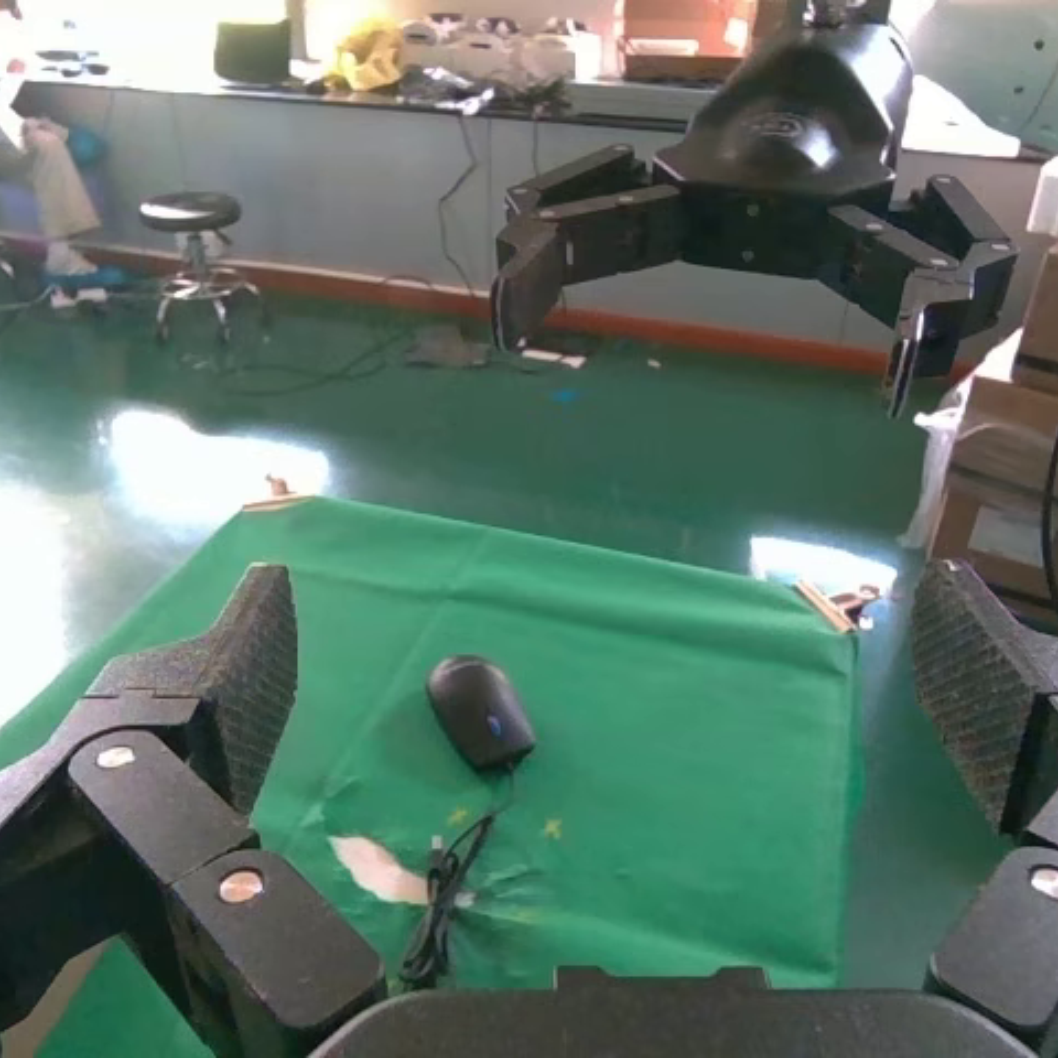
[request] Verify: width of the black mouse > 3 centimetres?
[reply] Yes
[request] What's the depth to the black mouse in centimetres? Round it. Write numbers in words.
[reply] Sixty-nine centimetres
